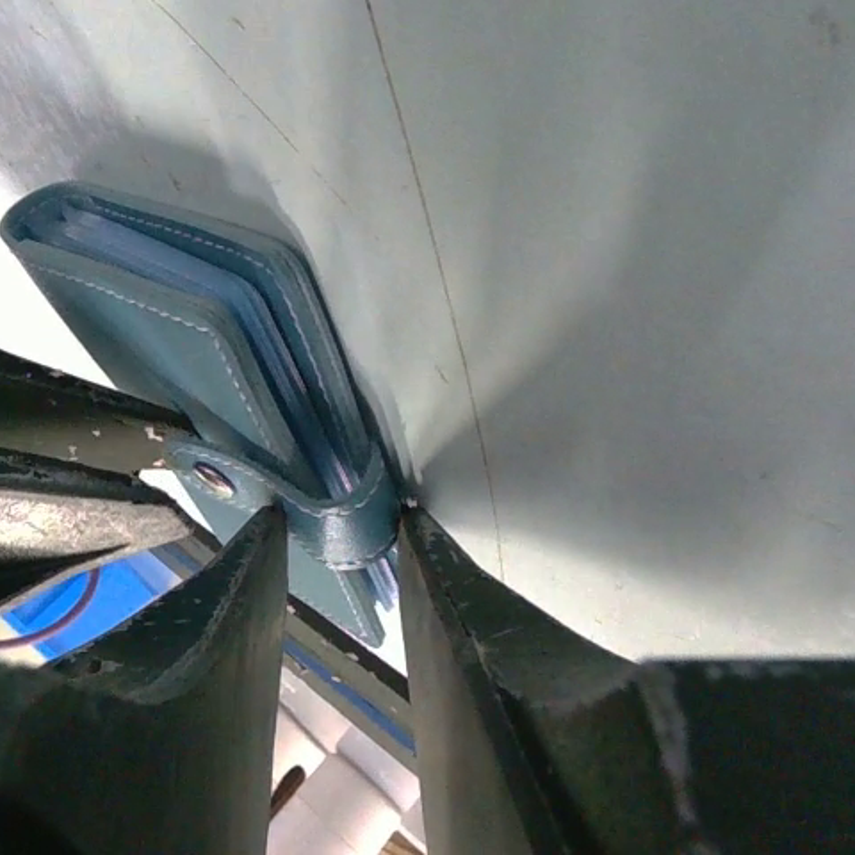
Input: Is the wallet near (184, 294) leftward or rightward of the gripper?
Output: Compared with the jaws, the wallet near (184, 294) is off to the left.
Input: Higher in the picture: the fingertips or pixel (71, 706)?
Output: In the picture, the fingertips appear higher than pixel (71, 706).
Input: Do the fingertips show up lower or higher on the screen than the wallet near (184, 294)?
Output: The fingertips are lower in the photo.
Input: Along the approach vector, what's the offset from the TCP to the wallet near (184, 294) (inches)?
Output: Ignoring sideways offset, the wallet near (184, 294) is ahead of the fingertips along the gripper's pointing direction by 0.5 inches.
